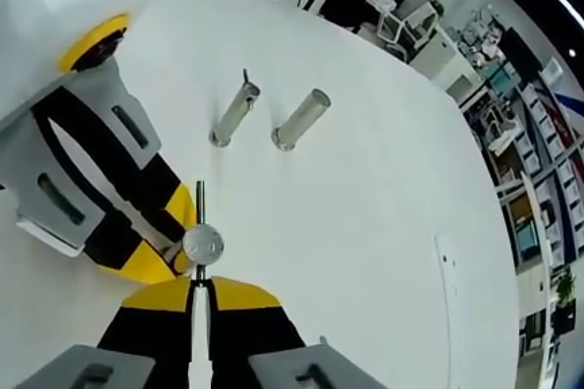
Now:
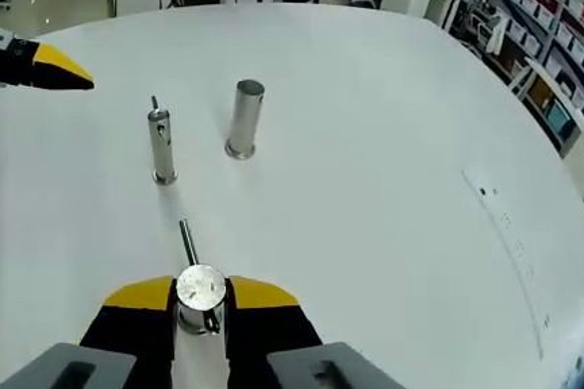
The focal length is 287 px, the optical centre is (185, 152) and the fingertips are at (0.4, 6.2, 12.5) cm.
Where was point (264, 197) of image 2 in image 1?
[291, 190]
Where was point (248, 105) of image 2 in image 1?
[312, 110]
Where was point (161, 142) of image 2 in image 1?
[240, 111]
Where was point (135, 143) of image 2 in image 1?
[196, 96]
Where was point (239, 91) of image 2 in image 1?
[312, 96]
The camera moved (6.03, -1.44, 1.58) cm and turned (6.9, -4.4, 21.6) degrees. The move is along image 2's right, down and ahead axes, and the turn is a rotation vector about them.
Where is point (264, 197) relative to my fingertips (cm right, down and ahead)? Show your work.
In image 1: (291, 190)
Lens distortion: too large to triangulate
Estimated depth ≈ 20.7 cm
Right of the camera ≈ 5.9 cm
Down from the camera ≈ 3.4 cm
Offset = (right, down, depth) - fingertips = (5.9, 3.4, 20.7) - (0.4, 6.2, 12.5) = (5.5, -2.8, 8.2) cm
Would the fingertips close on that exact spot? no
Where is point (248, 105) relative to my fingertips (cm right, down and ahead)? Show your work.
In image 1: (312, 110)
Lens distortion: too large to triangulate
Estimated depth ≈ 19.1 cm
Right of the camera = (x - centre x) * depth / focal length = (248 - 185) * 19.1 / 287 = 4.2 cm
Down from the camera = (y - centre y) * depth / focal length = (105 - 152) * 19.1 / 287 = -3.1 cm
Offset = (right, down, depth) - fingertips = (4.2, -3.1, 19.1) - (0.4, 6.2, 12.5) = (3.8, -9.3, 6.6) cm
Would the fingertips close on that exact spot? no
